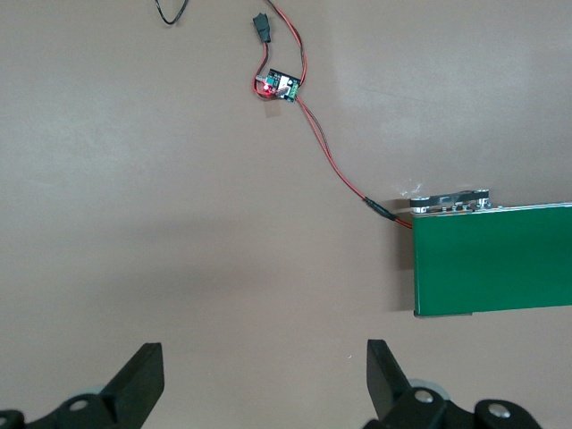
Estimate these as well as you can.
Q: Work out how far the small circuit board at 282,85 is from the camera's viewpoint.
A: ~51.4 centimeters
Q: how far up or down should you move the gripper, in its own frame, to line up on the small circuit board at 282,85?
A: up: 22.9 centimeters
